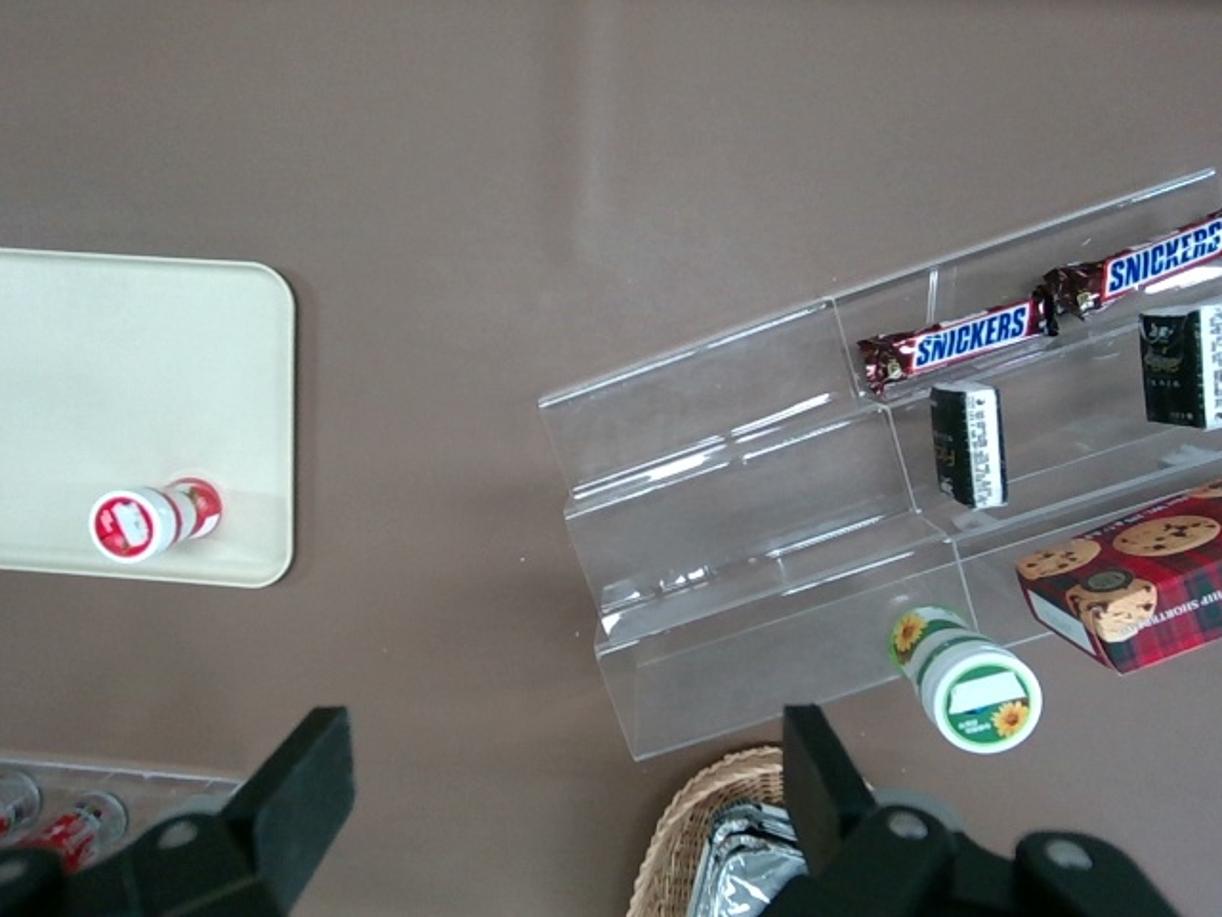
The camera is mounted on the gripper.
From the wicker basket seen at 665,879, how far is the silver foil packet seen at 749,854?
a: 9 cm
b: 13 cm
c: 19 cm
a: 9 cm
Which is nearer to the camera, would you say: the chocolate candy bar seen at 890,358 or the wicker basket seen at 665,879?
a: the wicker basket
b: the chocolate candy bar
b: the chocolate candy bar
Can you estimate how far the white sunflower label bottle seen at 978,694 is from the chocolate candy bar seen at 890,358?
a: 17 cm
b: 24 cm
b: 24 cm
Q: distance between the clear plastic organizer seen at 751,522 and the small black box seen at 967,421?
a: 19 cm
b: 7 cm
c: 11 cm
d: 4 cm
a: 19 cm
